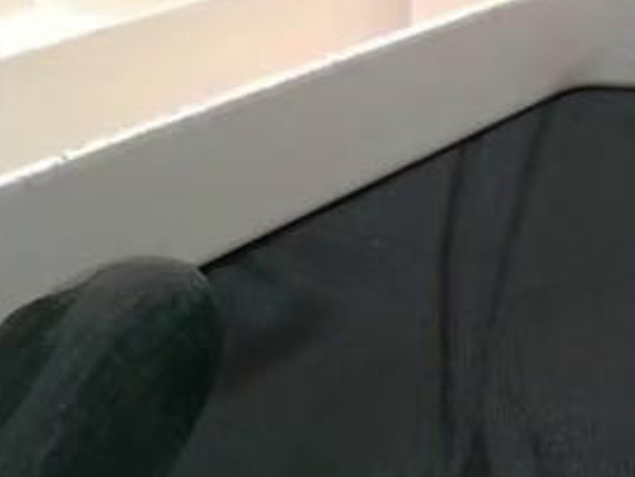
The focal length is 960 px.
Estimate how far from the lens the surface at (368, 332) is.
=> approximately 0.170 m
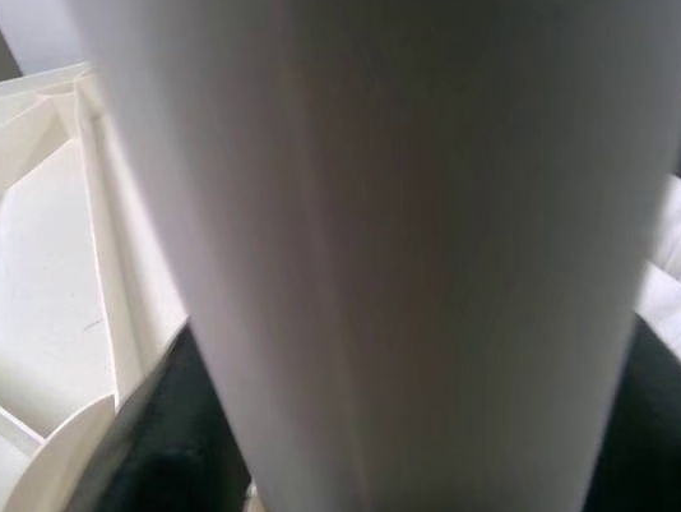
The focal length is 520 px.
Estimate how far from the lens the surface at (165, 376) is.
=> approximately 0.069 m
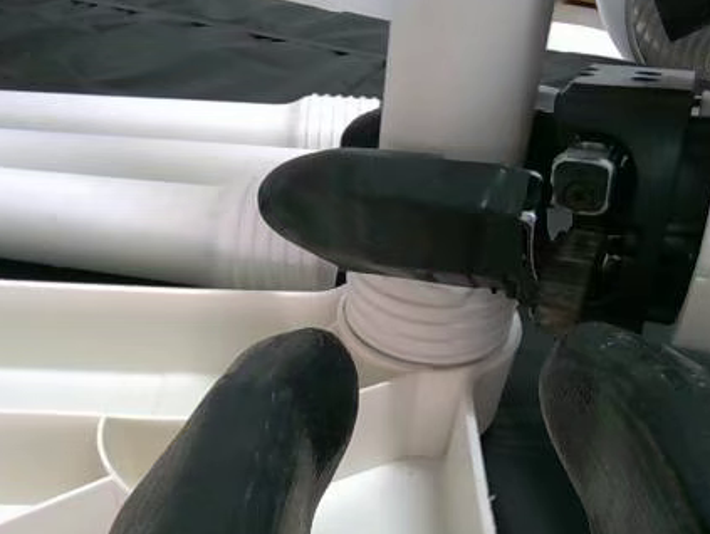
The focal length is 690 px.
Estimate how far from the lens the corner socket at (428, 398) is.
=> approximately 0.186 m
